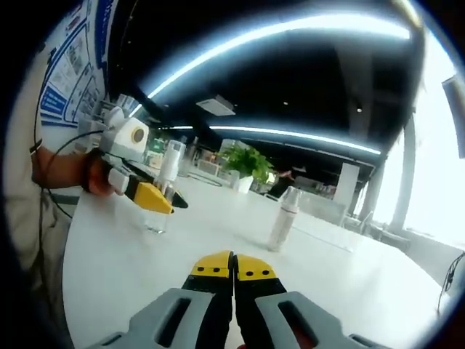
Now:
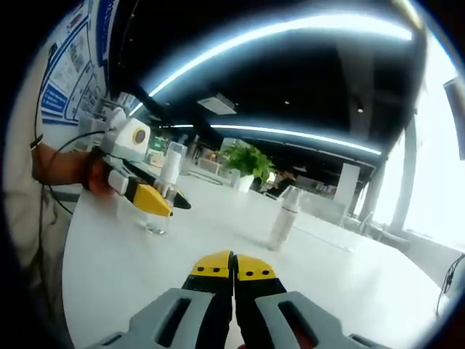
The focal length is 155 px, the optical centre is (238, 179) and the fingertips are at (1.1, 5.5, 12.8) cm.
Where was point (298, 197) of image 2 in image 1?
[297, 197]
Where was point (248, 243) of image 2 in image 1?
[247, 244]
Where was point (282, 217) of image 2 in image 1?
[282, 218]
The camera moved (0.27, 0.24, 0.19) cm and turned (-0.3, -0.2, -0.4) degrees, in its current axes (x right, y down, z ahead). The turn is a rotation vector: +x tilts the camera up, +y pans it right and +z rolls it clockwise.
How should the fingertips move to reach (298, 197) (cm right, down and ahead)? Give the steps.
In image 1: (297, 197)
Lens distortion: small
Without the rotation = (297, 197) rotated by (0.3, 0.2, 0.4) degrees = (297, 197)
Parallax in x = 297 - 298 = -1 px, too small to triangulate
Estimated depth ~ 26.0 cm
Right of the camera ~ 10.7 cm
Down from the camera ~ 3.2 cm
Offset = (right, down, depth) - fingertips = (10.7, 3.2, 26.0) - (1.1, 5.5, 12.8) = (9.6, -2.3, 13.2) cm
Between the fingers? no
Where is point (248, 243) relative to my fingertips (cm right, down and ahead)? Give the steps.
In image 1: (247, 244)
Lens distortion: small
Without the rotation = (247, 244) rotated by (0.3, 0.2, 0.4) degrees = (247, 243)
Parallax in x = 247 - 248 = -1 px, too small to triangulate
Estimated depth ~ 26.4 cm
Right of the camera ~ 1.7 cm
Down from the camera ~ 11.5 cm
Offset = (right, down, depth) - fingertips = (1.7, 11.5, 26.4) - (1.1, 5.5, 12.8) = (0.6, 6.0, 13.6) cm
Between the fingers? no
